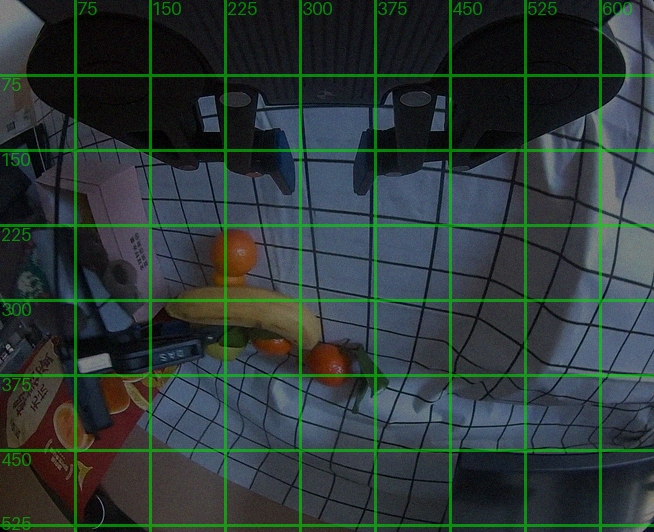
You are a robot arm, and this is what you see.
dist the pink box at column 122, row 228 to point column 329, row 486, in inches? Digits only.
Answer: 15.0
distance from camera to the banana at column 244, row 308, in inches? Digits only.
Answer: 10.0
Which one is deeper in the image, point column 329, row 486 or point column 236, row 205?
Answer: point column 329, row 486
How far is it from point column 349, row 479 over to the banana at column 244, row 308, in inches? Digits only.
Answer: 8.9
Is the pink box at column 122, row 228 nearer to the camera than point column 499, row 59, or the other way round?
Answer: point column 499, row 59
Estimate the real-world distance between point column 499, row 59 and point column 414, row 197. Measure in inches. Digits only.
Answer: 6.1
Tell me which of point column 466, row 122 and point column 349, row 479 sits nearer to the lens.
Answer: point column 466, row 122
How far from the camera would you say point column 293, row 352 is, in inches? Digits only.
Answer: 13.4
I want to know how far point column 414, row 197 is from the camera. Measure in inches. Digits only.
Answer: 7.7
